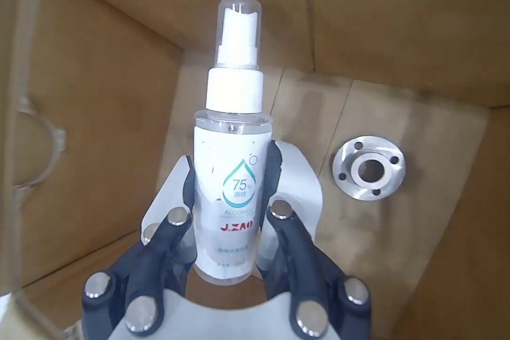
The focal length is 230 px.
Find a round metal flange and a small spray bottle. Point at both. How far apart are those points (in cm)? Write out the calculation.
Round metal flange: pixel (369, 165), depth ≈ 19.3 cm
Small spray bottle: pixel (233, 132), depth ≈ 10.2 cm
Difference in the image plane ≈ 12.0 cm
Depth difference = 19.3 - 10.2 = 9.1 cm
Total distance = √(difference in the image plane² + depth difference²) = √(12.0² + 9.1²) = 15.1 cm
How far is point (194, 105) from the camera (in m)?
0.26
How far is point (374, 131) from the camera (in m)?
0.19
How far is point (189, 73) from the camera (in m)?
0.26
